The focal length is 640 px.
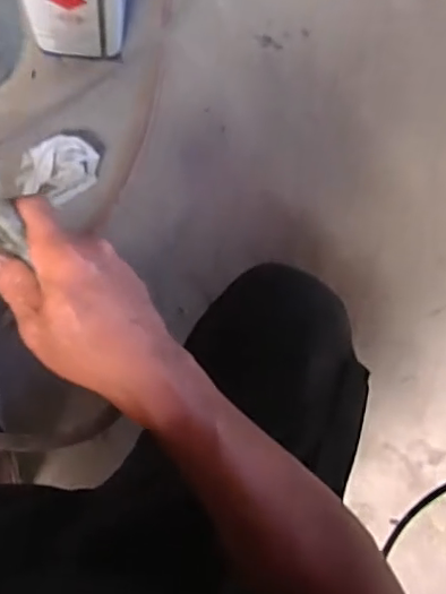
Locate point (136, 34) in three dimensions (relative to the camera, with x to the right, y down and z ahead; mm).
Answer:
(-108, -323, 792)

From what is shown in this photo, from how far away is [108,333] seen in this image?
0.363 meters

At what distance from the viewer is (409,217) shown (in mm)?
863

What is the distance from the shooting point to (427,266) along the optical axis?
0.871 metres

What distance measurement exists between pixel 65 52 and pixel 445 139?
494 mm

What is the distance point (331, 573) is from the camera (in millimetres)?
376

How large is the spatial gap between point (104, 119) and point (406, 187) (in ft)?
1.308

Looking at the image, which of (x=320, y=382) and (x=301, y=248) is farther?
(x=301, y=248)

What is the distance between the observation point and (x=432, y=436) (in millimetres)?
858

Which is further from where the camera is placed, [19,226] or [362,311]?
[362,311]

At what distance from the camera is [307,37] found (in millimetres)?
848

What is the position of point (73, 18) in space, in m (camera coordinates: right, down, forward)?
(-0.158, -0.291, 0.666)

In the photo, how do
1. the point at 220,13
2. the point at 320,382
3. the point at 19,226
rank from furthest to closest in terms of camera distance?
the point at 220,13 > the point at 320,382 > the point at 19,226

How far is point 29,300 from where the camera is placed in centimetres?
37.2

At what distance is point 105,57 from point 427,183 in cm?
44.0

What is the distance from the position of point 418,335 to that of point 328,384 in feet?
1.207

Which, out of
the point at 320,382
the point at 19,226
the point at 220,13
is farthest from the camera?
the point at 220,13

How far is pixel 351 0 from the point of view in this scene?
2.810ft

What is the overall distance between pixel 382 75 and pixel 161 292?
40.6 centimetres

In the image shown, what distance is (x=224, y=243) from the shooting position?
0.799 meters

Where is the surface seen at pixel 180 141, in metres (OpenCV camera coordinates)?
(-0.056, -0.195, 0.814)

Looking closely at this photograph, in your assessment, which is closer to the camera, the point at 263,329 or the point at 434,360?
the point at 263,329

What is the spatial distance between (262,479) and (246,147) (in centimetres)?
54.1
